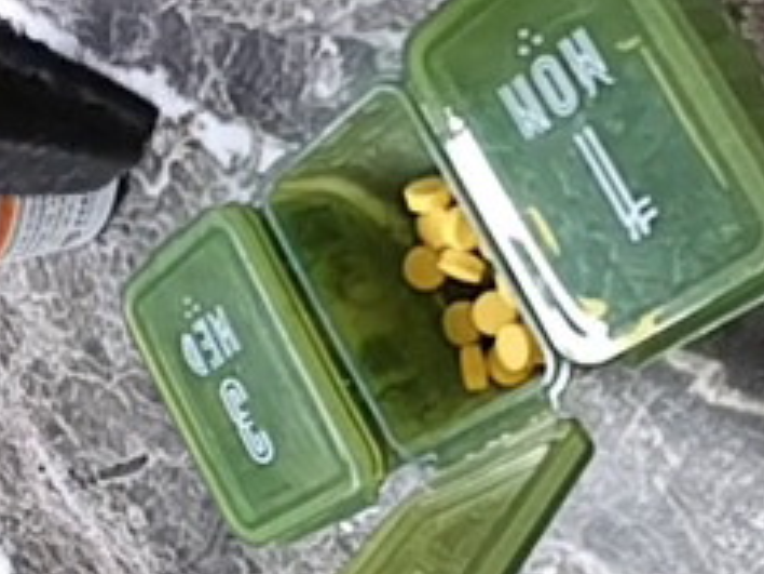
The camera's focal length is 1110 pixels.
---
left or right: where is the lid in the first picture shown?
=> left
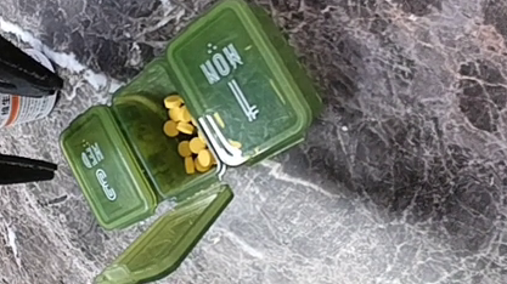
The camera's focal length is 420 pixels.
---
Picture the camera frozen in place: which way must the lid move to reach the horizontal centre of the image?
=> right
